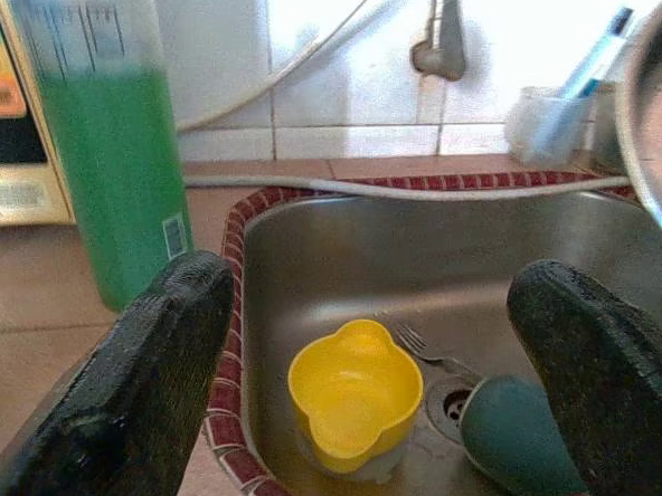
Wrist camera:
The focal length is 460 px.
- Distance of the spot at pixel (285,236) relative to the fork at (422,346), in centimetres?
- around 18.1cm
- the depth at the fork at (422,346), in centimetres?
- around 46.1cm
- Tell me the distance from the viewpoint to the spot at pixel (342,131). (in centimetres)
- around 49.1cm
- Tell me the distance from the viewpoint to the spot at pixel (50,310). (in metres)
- around 0.265m
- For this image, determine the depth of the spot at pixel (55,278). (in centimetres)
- around 29.2cm
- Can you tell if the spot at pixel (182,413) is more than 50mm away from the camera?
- yes
